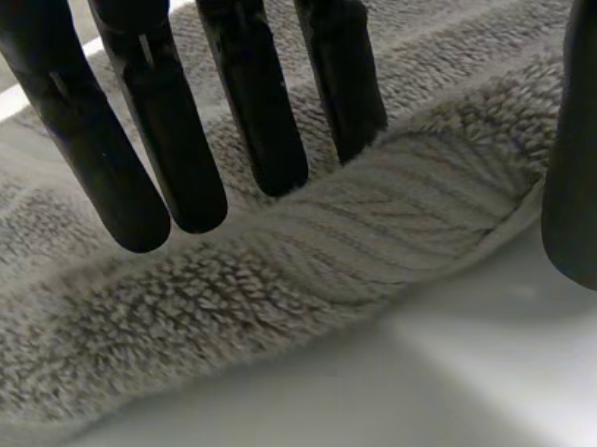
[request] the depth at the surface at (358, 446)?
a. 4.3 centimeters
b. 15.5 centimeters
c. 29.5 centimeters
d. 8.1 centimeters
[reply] b
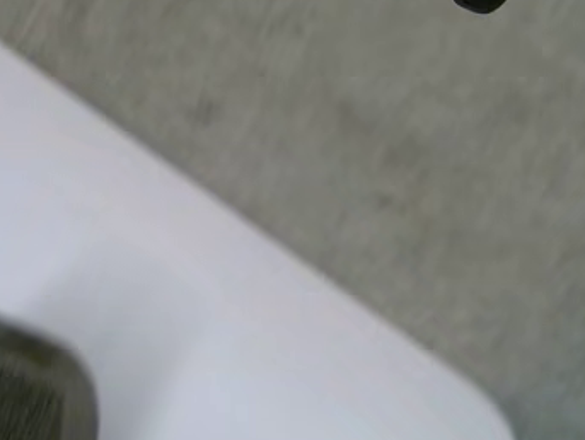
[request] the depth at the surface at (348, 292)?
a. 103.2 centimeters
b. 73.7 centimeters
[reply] b
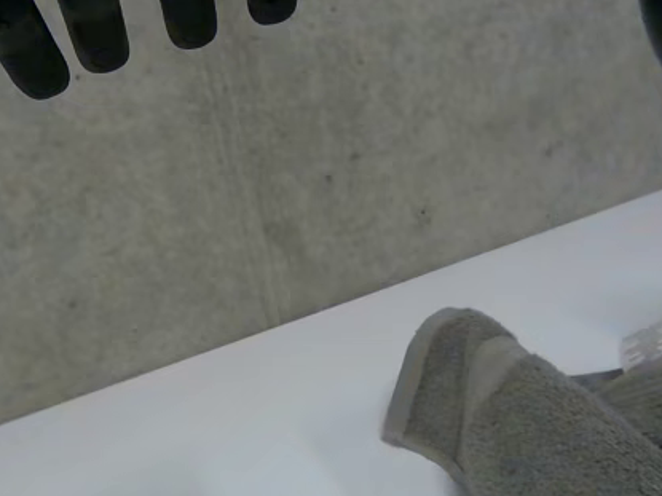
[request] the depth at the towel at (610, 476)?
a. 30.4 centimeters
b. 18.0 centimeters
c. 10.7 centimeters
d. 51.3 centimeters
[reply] a
